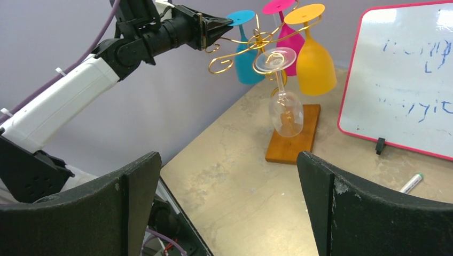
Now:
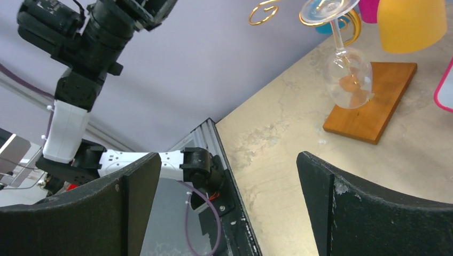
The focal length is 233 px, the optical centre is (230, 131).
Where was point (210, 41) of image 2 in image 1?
[152, 91]
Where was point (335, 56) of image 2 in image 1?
[278, 97]
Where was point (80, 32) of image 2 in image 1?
moved
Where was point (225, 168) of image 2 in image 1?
[178, 212]
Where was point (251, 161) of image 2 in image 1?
[204, 200]
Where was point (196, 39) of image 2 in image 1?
[138, 89]
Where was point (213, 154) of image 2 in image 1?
[164, 200]
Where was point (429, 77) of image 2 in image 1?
[329, 113]
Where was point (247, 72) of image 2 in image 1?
[187, 118]
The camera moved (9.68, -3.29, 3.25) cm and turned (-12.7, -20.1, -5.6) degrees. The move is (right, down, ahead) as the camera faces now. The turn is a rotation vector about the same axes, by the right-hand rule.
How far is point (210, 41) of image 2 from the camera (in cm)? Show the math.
In image 1: (152, 91)
Lens distortion: small
With the camera's turn undone = (152, 91) rotated by (12.7, 20.1, 5.6) degrees = (241, 34)
Parallax in x = 241 − 210 = 31 px
Pixels from centre = 241 − 230 = 11 px
Depth = (focal length × move right − pixels from centre × move ahead) ÷ parallax = (233 × 9.68 − 11 × 3.25) ÷ 31 = (2255.44 − 35.75) ÷ 31 = 2219.69 ÷ 31 = 71.6 cm
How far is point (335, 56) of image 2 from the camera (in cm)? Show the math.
In image 1: (278, 97)
Lens distortion: small
With the camera's turn undone = (278, 97) rotated by (12.7, 20.1, 5.6) degrees = (388, 42)
Parallax in x = 388 − 335 = 53 px
Pixels from centre = 388 − 230 = 158 px
Depth = (focal length × move right − pixels from centre × move ahead) ÷ parallax = (233 × 9.68 − 158 × 3.25) ÷ 53 = (2255.44 − 513.5) ÷ 53 = 1741.94 ÷ 53 = 32.9 cm
